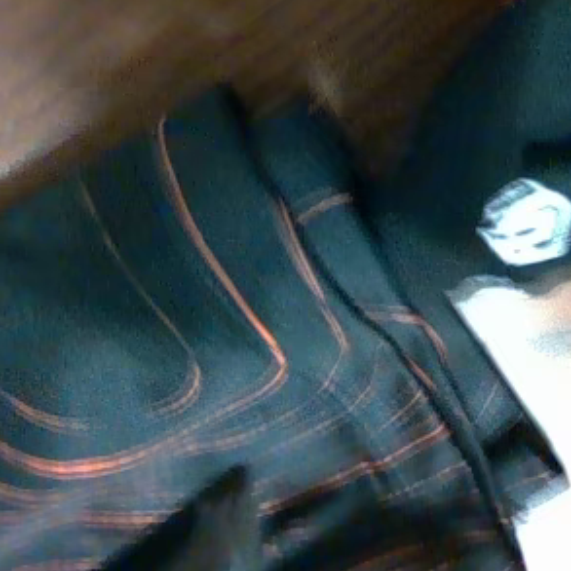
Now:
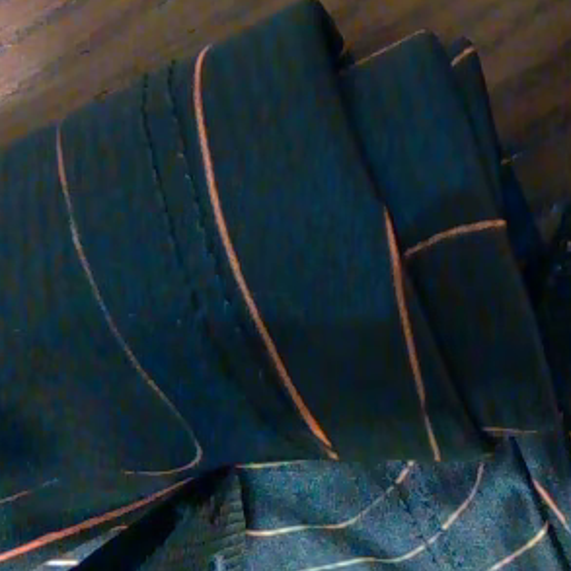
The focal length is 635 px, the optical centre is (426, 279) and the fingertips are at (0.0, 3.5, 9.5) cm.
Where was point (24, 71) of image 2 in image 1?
[40, 135]
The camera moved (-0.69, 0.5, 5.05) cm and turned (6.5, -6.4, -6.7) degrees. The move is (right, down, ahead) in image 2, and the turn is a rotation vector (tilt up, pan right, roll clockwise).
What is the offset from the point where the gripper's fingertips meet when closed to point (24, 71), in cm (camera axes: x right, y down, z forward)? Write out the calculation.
Match in image 1: (40, 135)
Lens distortion: small
Without the rotation = (40, 135) rotated by (-6.5, 6.4, 6.7) degrees = (152, 179)
Disparity in x = 152 − 24 = 128 px
Pixels from centre = 152 − 426 = -274 px
Depth = (focal length × move right − pixels from centre × move ahead) / disparity = (635 × (-0.69) − (-274) × 5.05) / 128 = (-438.15 − (-1383.7)) / 128 = 945.55 / 128 = 7.4 cm
Right of the camera = (x − centre x) × depth / focal length = (24 − 426) × 7.4 / 635 = -4.7 cm
Down from the camera = (y − centre y) × depth / focal length = (71 − 279) × 7.4 / 635 = -2.4 cm
From the fingertips = (right, down, depth) − fingertips = (-4.7, -2.4, 7.4) − (0.0, 3.5, 9.5) = (-4.7, -5.9, -2.1) cm
Between the fingers? no
